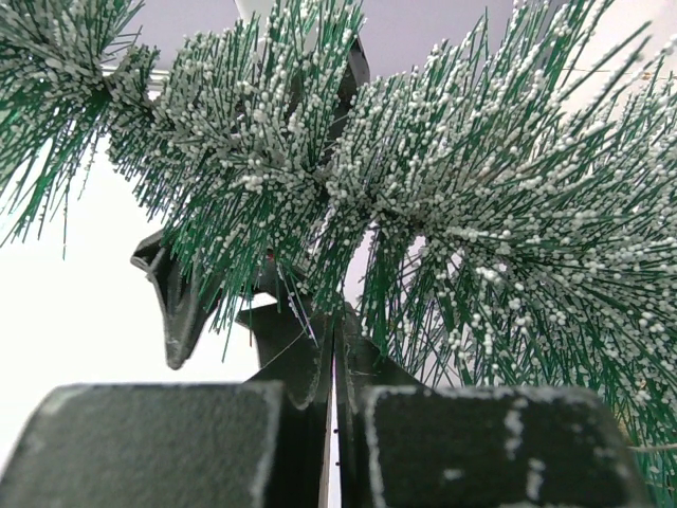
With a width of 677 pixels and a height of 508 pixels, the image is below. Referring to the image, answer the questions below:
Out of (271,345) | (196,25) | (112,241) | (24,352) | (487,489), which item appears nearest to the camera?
(487,489)

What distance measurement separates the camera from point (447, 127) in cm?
10.4

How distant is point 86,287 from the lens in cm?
66.8

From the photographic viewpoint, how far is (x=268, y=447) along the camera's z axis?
0.033 metres

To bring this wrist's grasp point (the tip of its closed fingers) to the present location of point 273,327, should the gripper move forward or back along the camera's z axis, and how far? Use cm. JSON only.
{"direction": "forward", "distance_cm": 13.7}

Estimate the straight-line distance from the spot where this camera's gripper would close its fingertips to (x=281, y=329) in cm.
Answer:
14.1

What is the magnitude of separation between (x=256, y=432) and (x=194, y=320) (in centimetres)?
19.2

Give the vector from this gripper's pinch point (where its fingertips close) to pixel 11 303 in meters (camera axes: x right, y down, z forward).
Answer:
(-0.530, 0.056, 0.507)

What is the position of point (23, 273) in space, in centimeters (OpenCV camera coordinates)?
(-53.0, 2.7, 68.1)

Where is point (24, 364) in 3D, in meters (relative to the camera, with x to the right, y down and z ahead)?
(-0.473, 0.160, 0.610)

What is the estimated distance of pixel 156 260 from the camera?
26.2cm

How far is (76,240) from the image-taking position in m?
0.710

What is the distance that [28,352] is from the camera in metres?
0.618

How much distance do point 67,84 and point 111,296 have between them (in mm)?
627

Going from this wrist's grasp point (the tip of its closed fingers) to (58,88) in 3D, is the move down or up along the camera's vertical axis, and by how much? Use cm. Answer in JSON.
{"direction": "up", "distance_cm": 6.5}

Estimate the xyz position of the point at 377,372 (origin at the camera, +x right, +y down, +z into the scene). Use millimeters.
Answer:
(7, 23, 82)

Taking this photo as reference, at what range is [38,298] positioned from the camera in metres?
0.659

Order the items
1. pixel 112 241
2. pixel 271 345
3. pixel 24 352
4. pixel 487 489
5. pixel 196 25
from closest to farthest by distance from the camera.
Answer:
pixel 487 489 → pixel 271 345 → pixel 24 352 → pixel 112 241 → pixel 196 25

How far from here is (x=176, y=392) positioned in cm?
3.4

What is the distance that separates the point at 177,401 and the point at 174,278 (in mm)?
231

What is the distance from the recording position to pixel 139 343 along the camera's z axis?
2.042ft

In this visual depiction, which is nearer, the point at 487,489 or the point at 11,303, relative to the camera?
the point at 487,489

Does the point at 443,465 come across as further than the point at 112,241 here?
No

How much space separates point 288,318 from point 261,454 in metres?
0.256

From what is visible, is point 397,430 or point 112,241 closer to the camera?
point 397,430

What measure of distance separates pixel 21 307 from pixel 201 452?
0.801m
